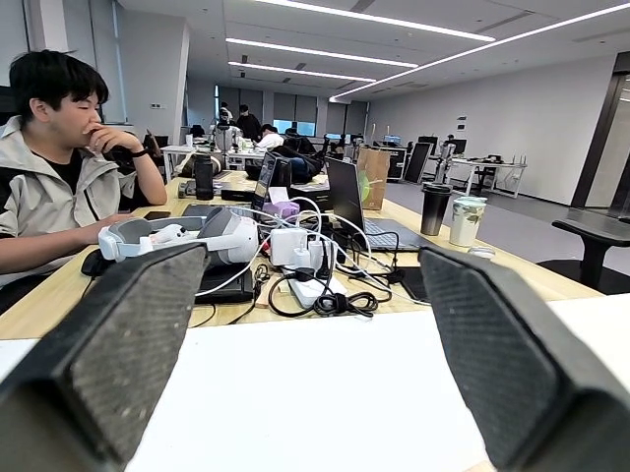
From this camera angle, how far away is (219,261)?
23.69 inches

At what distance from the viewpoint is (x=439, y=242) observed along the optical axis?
3.324 ft

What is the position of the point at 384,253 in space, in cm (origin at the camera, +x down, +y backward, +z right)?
(2.7, -87.4, 21.0)

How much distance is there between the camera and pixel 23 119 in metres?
0.781

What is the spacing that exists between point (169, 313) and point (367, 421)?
0.328 m

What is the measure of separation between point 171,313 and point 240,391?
1.068ft

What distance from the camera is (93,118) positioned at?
85.6 cm

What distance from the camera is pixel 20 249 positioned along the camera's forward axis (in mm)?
692

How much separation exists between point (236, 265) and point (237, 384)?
0.304 metres

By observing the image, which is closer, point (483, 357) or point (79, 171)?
point (483, 357)

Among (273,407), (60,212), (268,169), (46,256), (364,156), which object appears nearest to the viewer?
(273,407)

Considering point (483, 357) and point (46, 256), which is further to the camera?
point (46, 256)

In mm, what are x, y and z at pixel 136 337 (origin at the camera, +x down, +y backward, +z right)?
(20, -64, -38)

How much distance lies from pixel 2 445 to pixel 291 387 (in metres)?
0.359

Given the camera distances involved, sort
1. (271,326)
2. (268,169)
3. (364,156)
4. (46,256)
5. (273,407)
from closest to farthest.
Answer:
(273,407), (271,326), (46,256), (268,169), (364,156)

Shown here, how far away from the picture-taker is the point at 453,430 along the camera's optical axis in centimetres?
33.1

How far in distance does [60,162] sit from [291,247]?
0.761 meters

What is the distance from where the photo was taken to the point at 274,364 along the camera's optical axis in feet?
1.322

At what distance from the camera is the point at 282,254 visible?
64.2cm

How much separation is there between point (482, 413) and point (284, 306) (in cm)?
50.1

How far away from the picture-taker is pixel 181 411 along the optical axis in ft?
1.071

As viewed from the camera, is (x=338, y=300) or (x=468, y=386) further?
(x=338, y=300)

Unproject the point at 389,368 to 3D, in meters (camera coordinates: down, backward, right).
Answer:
(0.173, -0.414, 0.106)
